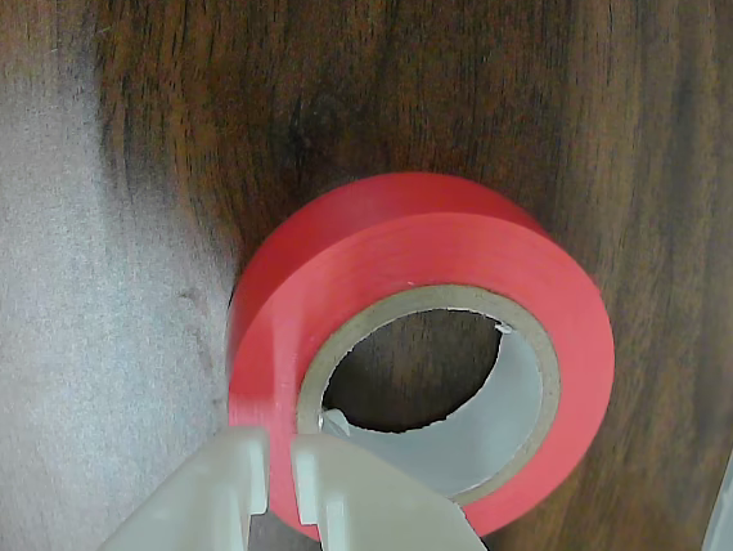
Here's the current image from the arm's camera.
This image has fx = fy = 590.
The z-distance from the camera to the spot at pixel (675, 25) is 0.098 m.
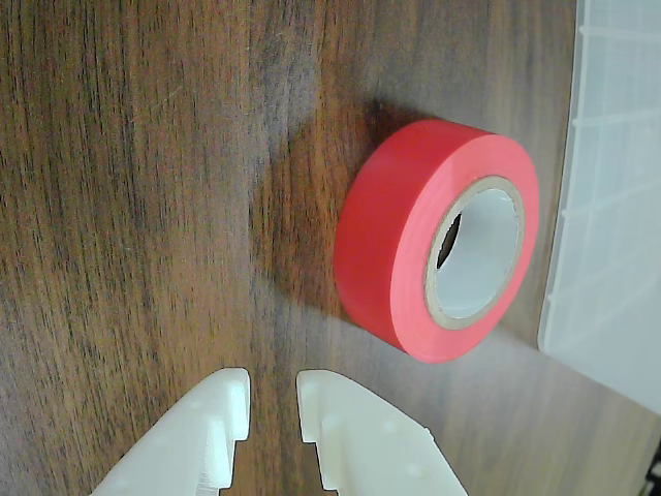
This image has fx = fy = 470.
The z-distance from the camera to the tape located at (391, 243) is 0.119 m.
